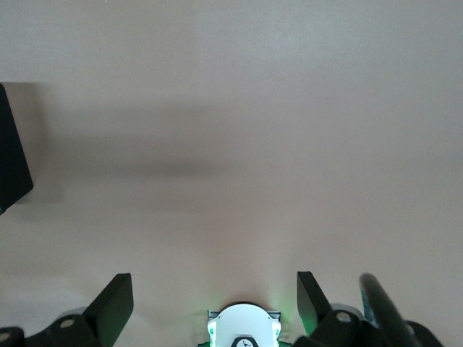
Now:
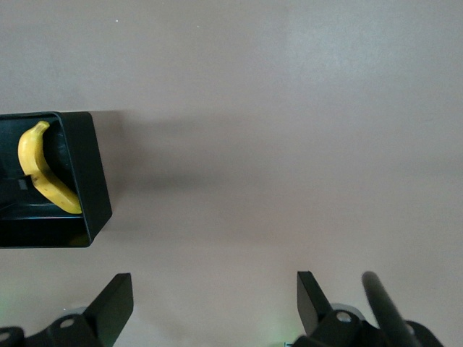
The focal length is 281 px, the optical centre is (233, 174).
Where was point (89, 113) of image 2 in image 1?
[2, 85]
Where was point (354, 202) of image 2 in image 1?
[263, 178]
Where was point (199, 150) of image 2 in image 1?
[115, 125]
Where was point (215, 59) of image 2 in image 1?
[125, 36]
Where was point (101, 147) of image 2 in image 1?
[17, 120]
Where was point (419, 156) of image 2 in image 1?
[320, 137]
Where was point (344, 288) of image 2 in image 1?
[259, 259]
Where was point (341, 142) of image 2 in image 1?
[249, 121]
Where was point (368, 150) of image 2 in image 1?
[274, 130]
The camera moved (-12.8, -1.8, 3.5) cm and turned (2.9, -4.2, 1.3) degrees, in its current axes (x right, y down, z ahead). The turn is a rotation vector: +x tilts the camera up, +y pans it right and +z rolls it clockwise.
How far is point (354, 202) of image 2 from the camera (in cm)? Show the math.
In image 1: (263, 178)
Lens distortion: small
With the camera's turn undone = (263, 178) rotated by (-2.9, 4.2, -1.3) degrees = (284, 191)
Parallax in x = 284 - 354 = -70 px
Pixels from centre = 284 - 233 = 51 px
Depth = (focal length * move right - pixels from centre * move ahead) / parallax = (281 * (-12.8) - 51 * 3.5) / (-70) = (-3596.8 - 178.5) / (-70) = -3775.3 / (-70) = 53.9 cm
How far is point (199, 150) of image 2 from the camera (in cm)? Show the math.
In image 1: (115, 125)
Lens distortion: small
With the camera's turn undone = (115, 125) rotated by (-2.9, 4.2, -1.3) degrees = (138, 143)
Parallax in x = 138 - 199 = -61 px
Pixels from centre = 138 - 233 = -95 px
Depth = (focal length * move right - pixels from centre * move ahead) / parallax = (281 * (-12.8) - (-95) * 3.5) / (-61) = (-3596.8 - (-332.5)) / (-61) = -3264.3 / (-61) = 53.5 cm
